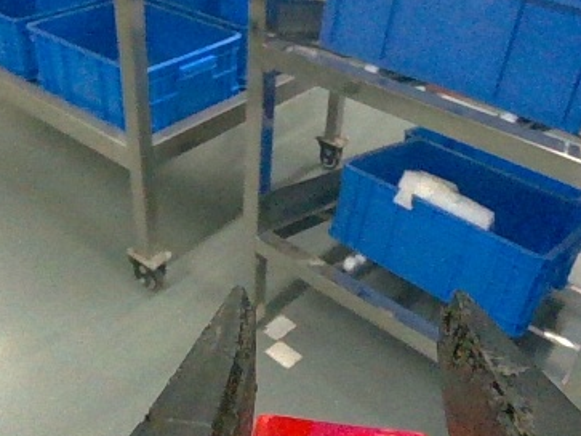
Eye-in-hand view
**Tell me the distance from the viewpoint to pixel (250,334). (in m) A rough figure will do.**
0.09

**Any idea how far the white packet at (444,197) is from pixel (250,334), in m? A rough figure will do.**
1.11

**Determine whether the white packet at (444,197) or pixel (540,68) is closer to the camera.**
pixel (540,68)

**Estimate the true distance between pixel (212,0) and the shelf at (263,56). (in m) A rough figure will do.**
0.92

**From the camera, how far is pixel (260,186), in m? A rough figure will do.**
1.26

